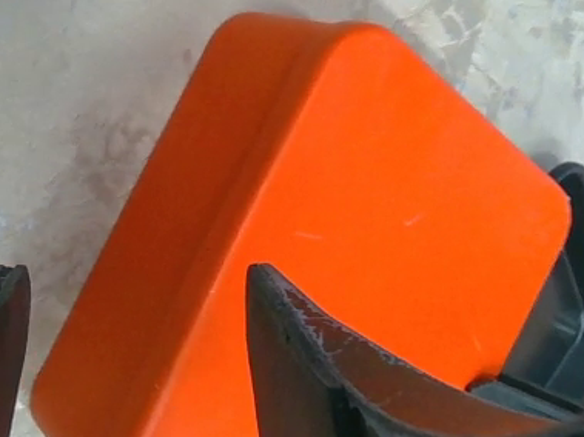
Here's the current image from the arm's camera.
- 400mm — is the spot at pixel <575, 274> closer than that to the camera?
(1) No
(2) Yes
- 1
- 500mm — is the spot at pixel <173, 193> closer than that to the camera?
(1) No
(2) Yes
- 2
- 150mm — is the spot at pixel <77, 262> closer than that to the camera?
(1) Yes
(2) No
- 2
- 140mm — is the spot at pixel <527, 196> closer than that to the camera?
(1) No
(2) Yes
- 1
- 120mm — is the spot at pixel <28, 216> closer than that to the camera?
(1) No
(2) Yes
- 1
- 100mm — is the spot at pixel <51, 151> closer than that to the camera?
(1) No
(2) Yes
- 1
